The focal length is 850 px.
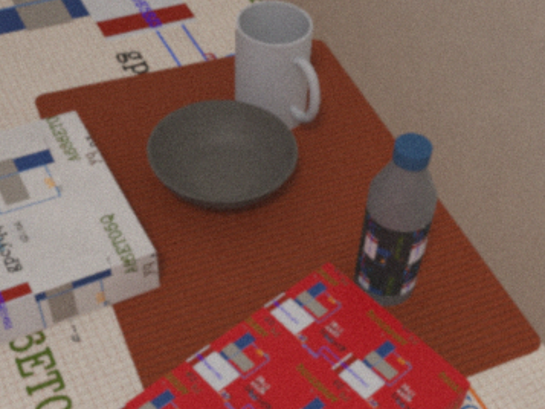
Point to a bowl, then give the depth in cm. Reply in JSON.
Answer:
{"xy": [222, 153], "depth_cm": 88.4}

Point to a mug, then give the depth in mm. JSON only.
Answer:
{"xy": [275, 66], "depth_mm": 852}

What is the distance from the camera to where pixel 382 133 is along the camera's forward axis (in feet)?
3.027

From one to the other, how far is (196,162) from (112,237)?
0.161m

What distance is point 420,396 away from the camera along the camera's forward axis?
2.163 ft

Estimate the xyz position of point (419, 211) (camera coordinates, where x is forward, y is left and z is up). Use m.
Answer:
(0.676, -0.117, -0.005)

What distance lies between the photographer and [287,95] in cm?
88.2

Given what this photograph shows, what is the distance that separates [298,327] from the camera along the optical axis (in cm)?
70.1

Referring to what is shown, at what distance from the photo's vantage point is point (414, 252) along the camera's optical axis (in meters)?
0.713

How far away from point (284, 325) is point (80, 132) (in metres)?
0.284

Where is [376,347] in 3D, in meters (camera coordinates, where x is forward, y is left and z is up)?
(0.690, -0.085, -0.117)

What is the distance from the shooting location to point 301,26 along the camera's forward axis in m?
0.888

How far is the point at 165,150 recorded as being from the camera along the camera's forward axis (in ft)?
2.809

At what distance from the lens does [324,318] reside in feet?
2.324

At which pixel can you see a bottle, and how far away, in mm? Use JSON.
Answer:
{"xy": [397, 223], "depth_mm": 682}
